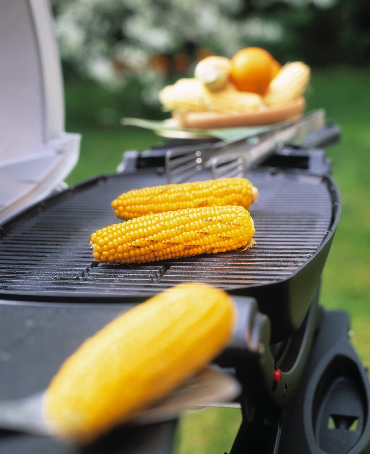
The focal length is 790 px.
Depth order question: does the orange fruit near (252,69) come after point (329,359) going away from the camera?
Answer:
Yes
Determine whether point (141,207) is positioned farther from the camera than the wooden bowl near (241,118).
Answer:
No
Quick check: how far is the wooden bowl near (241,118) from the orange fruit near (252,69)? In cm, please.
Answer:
That's roughly 12.0 centimetres.
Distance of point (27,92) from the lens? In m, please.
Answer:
Somewhere near 1.256 metres.
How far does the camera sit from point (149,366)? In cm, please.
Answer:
Its depth is about 82.7 centimetres.
